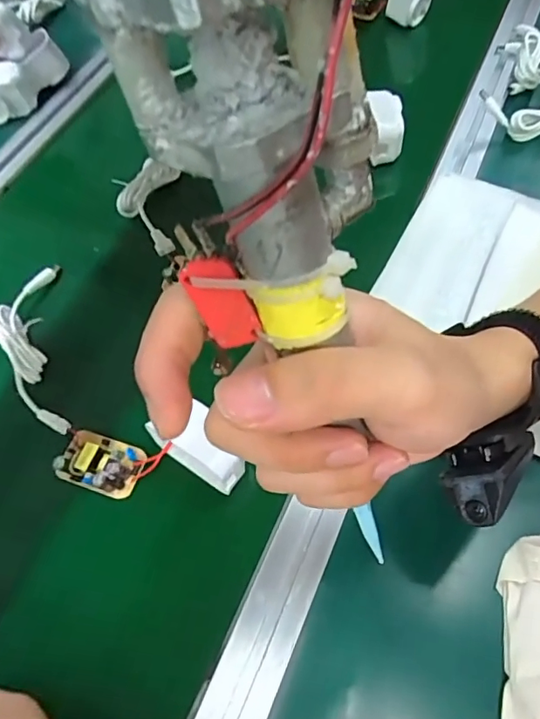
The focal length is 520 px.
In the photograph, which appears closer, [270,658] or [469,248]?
[270,658]

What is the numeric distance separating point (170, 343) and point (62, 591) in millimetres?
294

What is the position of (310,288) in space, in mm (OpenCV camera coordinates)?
(12, -19, 142)

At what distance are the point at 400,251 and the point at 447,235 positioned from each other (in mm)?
46

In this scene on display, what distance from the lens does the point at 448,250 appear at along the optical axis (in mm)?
453

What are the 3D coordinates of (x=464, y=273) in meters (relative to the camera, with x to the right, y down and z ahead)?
(0.172, -0.075, 0.439)

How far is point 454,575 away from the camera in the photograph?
1.052ft

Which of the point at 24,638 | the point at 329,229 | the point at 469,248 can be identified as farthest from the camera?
the point at 469,248

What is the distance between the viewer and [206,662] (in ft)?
1.202

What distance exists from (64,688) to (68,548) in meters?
0.090

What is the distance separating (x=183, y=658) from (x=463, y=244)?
1.307 feet

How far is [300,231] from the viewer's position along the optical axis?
0.133m

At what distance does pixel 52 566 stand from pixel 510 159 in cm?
53.7

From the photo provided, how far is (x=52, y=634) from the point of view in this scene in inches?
14.35

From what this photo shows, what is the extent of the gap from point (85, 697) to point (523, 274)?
0.446 m

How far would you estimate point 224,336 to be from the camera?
0.544ft

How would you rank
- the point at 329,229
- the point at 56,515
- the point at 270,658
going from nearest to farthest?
1. the point at 329,229
2. the point at 270,658
3. the point at 56,515

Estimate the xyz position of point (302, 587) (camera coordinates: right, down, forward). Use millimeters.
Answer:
(23, 146, 325)

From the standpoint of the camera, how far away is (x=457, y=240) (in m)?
0.455

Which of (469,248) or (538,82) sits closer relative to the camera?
(469,248)

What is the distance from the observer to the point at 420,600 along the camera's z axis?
0.316 meters

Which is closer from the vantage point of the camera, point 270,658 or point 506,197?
point 270,658

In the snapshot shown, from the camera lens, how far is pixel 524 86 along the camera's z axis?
0.546m
